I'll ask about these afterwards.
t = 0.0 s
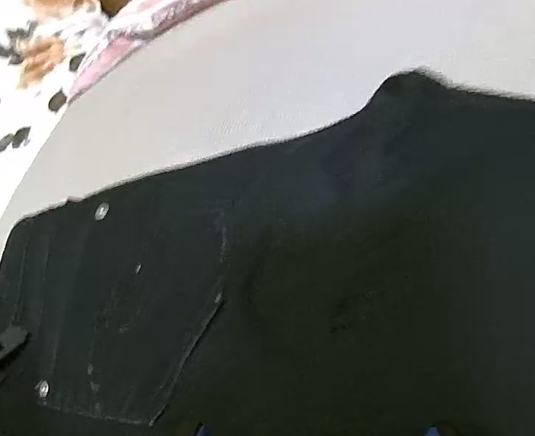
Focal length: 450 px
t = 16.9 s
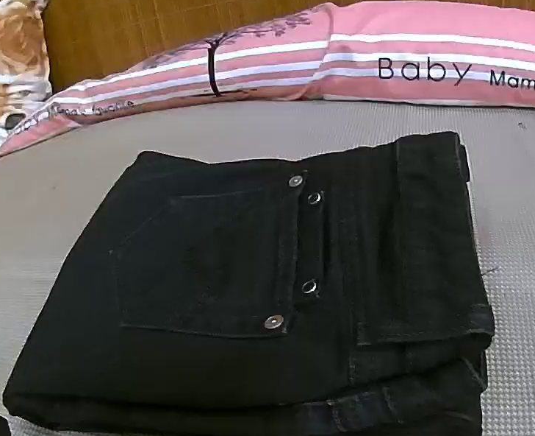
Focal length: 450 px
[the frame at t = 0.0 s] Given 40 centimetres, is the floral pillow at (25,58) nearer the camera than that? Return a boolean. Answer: false
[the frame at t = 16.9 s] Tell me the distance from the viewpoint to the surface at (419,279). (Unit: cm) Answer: around 19 centimetres
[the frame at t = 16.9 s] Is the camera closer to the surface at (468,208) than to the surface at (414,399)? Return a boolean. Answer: false
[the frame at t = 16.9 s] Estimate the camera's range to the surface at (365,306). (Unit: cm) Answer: around 20 centimetres
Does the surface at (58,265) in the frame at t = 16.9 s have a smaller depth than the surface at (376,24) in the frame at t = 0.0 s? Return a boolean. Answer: false
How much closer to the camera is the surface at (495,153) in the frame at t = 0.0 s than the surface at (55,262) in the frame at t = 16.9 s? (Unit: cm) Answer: 19 centimetres
